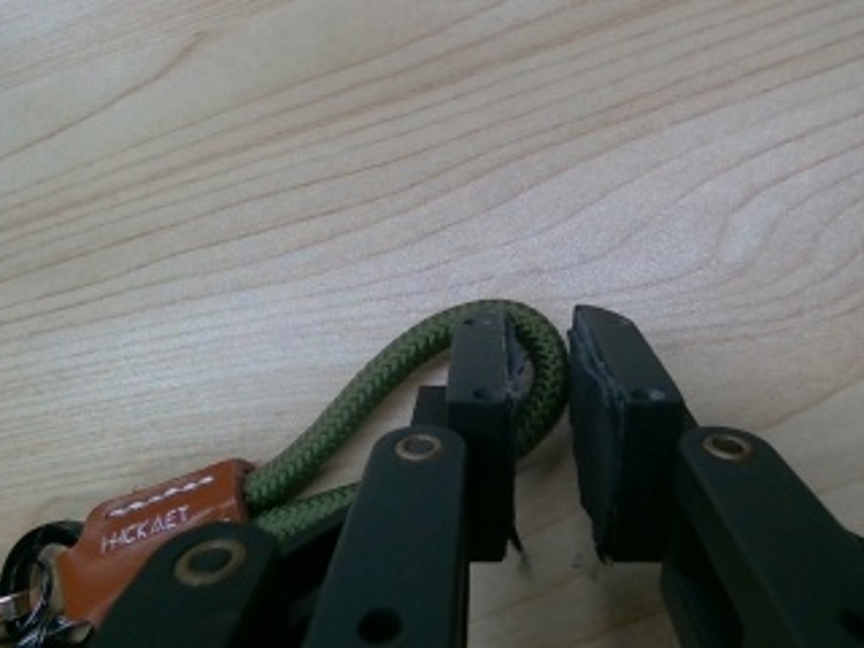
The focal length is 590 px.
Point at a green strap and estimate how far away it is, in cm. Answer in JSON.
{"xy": [276, 479], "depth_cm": 10.5}
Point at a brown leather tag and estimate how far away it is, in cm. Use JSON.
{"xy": [139, 519], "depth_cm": 10.6}
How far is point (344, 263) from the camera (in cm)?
12.1
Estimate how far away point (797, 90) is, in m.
0.115
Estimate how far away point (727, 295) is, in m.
0.111
